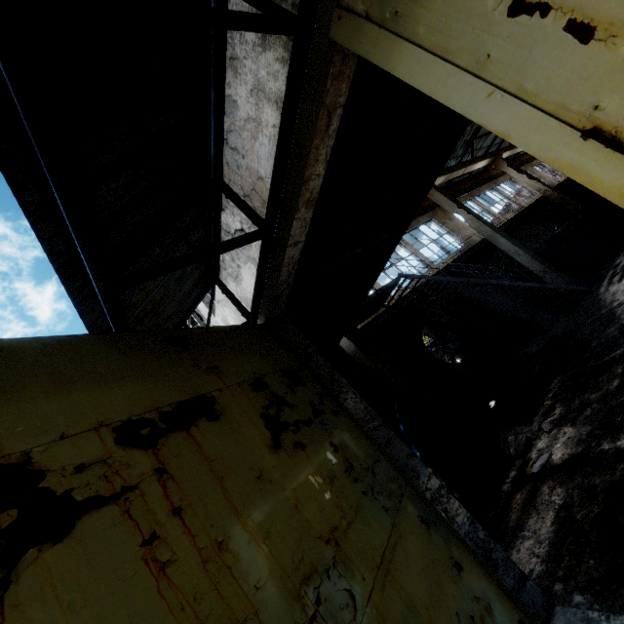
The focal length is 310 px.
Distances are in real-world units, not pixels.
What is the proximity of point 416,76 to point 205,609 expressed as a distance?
260cm

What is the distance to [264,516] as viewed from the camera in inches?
72.6

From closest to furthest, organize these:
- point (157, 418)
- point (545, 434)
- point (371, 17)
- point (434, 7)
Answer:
point (434, 7) < point (371, 17) < point (157, 418) < point (545, 434)

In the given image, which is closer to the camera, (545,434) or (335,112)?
(335,112)

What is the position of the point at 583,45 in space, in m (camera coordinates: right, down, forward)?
(0.95, -0.94, 1.10)

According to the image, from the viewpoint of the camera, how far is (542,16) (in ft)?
3.73

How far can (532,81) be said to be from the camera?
1.23 meters

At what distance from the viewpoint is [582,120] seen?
3.86 ft

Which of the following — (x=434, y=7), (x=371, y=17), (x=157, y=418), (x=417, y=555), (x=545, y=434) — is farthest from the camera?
(x=545, y=434)

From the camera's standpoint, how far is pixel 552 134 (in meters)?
1.25

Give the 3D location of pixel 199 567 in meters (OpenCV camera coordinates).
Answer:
(-0.52, 1.18, 1.44)

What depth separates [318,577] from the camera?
1.76 metres

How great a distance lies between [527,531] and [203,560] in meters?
4.23

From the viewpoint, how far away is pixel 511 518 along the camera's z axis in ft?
14.0

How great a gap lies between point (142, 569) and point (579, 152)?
244 centimetres

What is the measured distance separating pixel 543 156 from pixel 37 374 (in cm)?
262

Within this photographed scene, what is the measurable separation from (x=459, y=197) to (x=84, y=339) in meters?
24.9

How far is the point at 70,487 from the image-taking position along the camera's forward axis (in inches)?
53.6

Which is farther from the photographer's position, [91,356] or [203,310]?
[203,310]

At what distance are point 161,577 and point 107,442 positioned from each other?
2.22 feet

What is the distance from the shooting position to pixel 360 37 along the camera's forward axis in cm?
162

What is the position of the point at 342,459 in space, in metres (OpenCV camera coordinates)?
(0.27, 1.30, 2.74)

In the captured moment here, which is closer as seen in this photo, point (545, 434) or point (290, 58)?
point (290, 58)
